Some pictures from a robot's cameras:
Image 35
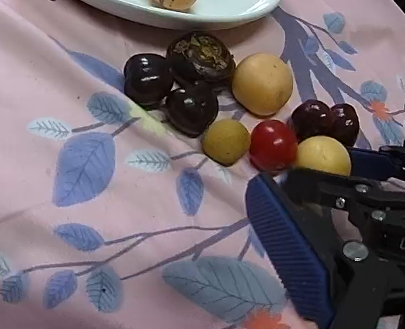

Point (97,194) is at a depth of one hundred seventy-seven millimetres.
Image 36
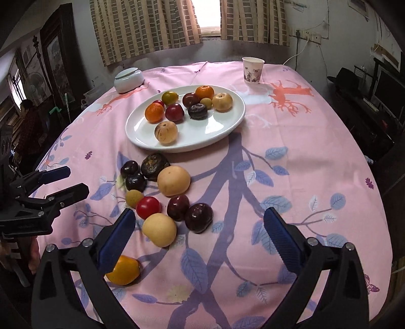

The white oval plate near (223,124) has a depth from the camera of two hundred ninety-eight millimetres.
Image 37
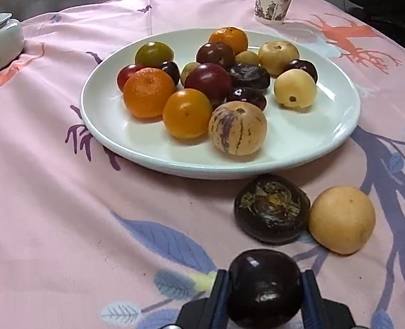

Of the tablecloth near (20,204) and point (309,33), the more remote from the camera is point (309,33).
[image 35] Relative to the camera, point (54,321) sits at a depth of one hundred thirty-eight millimetres.
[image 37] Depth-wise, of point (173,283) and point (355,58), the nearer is point (173,283).
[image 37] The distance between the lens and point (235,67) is two hundred ninety-one millimetres.
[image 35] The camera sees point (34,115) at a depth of one hundred eighty-two millimetres.
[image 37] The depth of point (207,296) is one hundred forty-five millimetres.
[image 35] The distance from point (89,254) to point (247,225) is eighty-six millimetres.
